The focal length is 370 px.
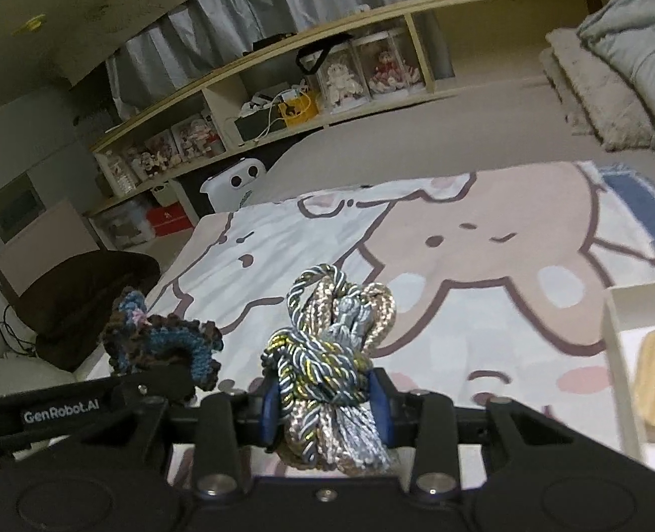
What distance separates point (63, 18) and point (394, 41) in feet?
5.054

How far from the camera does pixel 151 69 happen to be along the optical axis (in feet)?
4.624

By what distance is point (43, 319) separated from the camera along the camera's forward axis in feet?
2.981

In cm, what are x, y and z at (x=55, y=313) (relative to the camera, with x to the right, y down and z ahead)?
(-83.8, 13.5, 92.4)

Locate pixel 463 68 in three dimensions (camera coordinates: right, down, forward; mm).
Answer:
(461, -682, 1094)

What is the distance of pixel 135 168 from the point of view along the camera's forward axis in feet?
4.989

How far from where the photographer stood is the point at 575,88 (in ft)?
1.943

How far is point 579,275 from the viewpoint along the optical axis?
31.6 cm

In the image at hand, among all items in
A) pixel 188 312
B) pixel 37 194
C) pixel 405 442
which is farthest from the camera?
pixel 37 194

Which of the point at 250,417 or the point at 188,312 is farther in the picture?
the point at 188,312

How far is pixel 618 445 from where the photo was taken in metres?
0.180

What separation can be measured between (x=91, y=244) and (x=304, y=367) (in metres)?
1.925

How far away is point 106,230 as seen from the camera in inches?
67.17

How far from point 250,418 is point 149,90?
1.811m

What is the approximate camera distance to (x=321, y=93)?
44.72 inches

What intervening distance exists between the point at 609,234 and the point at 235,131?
120.8cm

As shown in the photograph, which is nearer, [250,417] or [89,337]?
[250,417]
